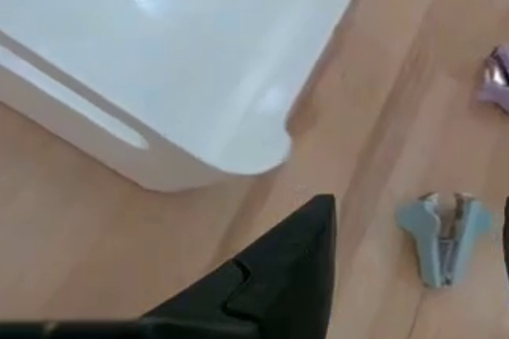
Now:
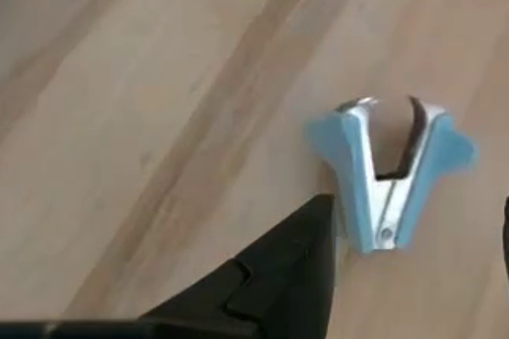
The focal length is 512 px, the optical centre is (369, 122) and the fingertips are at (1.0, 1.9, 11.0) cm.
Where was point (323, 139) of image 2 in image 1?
[407, 217]
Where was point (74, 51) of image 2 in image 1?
[282, 170]
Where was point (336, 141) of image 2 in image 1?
[419, 218]
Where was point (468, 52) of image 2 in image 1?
[476, 164]
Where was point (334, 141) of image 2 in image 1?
[418, 217]
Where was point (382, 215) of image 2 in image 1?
[443, 264]
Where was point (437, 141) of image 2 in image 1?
[473, 216]
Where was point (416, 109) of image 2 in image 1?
[458, 200]
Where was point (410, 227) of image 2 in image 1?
[461, 273]
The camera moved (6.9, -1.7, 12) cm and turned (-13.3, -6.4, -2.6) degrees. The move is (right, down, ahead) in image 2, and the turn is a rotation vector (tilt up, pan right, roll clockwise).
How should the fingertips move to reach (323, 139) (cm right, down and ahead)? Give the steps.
Match in image 1: (407, 217)
Lens distortion: small
Without the rotation = (407, 217) rotated by (13.3, 6.4, 2.6) degrees = (463, 100)
Parallax in x = 463 - 323 = 140 px
Pixels from centre = 463 - 369 = 94 px
Depth = (focal length * move right - pixels from centre * move ahead) / parallax = (512 * 6.9 - 94 * 12) / 140 = (3532.8 - 1128) / 140 = 2404.8 / 140 = 17.2 cm
Right of the camera = (x - centre x) * depth / focal length = (323 - 369) * 17.2 / 512 = -1.5 cm
Down from the camera = (y - centre y) * depth / focal length = (139 - 122) * 17.2 / 512 = 0.6 cm
Offset = (right, down, depth) - fingertips = (-1.5, 0.6, 17.2) - (1.0, 1.9, 11.0) = (-2.5, -1.3, 6.2) cm
Is that point where the fingertips would close? no
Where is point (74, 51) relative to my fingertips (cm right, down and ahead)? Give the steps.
Match in image 1: (282, 170)
Lens distortion: small
Without the rotation = (282, 170) rotated by (13.3, 6.4, 2.6) degrees = (341, 48)
Parallax in x = 341 - 74 = 267 px
Pixels from centre = 341 - 369 = -28 px
Depth = (focal length * move right - pixels from centre * move ahead) / parallax = (512 * 6.9 - (-28) * 12) / 267 = (3532.8 - (-336)) / 267 = 3868.8 / 267 = 14.5 cm
Right of the camera = (x - centre x) * depth / focal length = (74 - 369) * 14.5 / 512 = -8.4 cm
Down from the camera = (y - centre y) * depth / focal length = (51 - 122) * 14.5 / 512 = -2.0 cm
Offset = (right, down, depth) - fingertips = (-8.4, -2.0, 14.5) - (1.0, 1.9, 11.0) = (-9.4, -3.9, 3.5) cm
Is that point where the fingertips would close? no
